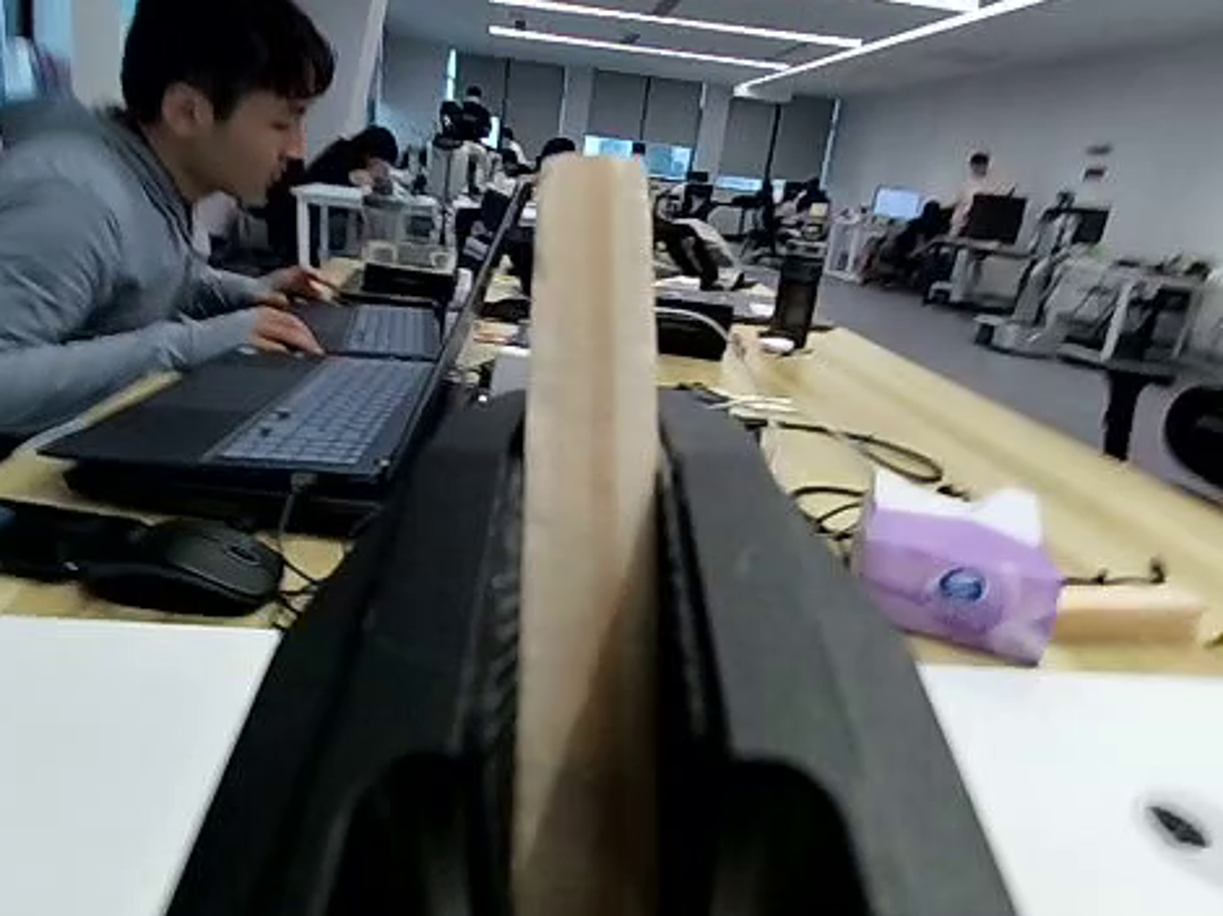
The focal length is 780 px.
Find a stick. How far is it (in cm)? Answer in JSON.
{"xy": [586, 529], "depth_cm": 7.0}
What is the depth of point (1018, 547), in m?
0.536
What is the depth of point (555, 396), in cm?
7.5
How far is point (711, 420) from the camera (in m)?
0.084
